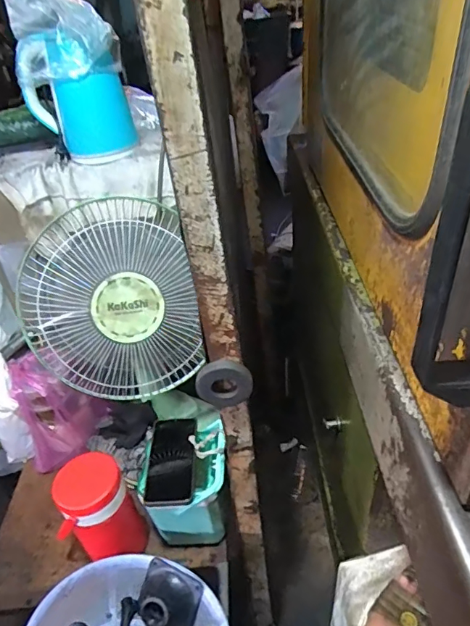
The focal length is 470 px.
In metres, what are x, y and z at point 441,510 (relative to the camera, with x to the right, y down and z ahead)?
(0.192, 0.184, 0.439)

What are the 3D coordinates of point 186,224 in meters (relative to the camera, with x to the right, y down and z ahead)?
(-0.048, -0.086, 0.460)

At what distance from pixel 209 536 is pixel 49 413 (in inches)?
15.65

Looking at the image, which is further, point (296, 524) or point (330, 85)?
point (296, 524)

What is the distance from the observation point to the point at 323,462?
1285 millimetres

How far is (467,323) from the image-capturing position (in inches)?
15.38

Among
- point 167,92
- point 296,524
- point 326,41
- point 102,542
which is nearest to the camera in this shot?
point 167,92

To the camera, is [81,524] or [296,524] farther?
[296,524]

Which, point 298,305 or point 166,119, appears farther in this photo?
point 298,305

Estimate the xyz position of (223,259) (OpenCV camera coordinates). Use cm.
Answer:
(-1.2, -5.6, 48.7)

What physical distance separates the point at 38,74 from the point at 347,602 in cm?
118.1

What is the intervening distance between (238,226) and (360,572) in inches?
32.61

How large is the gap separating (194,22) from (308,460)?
46.17 inches

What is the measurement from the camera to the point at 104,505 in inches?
28.27

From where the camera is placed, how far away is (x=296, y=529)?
50.06 inches

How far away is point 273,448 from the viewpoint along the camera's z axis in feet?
4.848

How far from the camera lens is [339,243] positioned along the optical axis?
84.5 cm

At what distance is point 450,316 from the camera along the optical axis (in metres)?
0.410

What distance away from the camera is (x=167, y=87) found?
1.276ft

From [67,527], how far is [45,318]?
1.076ft

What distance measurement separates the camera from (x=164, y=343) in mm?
796

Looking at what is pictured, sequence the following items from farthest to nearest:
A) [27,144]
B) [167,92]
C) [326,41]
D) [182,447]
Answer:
[27,144]
[182,447]
[326,41]
[167,92]

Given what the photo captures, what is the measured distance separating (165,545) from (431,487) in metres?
0.555
